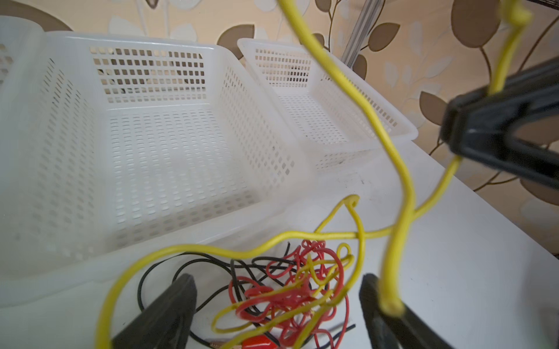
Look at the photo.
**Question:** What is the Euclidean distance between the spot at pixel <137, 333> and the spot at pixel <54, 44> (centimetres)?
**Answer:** 38.4

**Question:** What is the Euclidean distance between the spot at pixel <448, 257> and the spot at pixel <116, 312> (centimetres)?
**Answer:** 47.0

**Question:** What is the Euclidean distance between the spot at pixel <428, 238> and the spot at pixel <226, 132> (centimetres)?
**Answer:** 41.2

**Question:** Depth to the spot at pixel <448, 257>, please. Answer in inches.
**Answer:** 13.1

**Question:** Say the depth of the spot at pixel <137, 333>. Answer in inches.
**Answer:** 2.4

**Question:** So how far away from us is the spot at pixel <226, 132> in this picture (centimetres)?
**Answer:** 37.4

